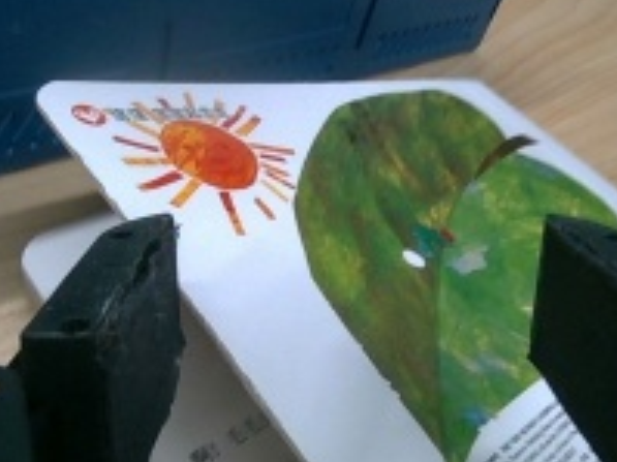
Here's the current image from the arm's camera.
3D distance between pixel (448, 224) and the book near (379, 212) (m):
0.019
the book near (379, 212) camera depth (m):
0.163
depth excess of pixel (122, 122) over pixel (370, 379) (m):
0.026
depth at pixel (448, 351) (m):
0.138
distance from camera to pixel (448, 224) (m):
0.170
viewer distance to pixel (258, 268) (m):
0.135
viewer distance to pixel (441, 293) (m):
0.151
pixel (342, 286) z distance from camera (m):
0.140
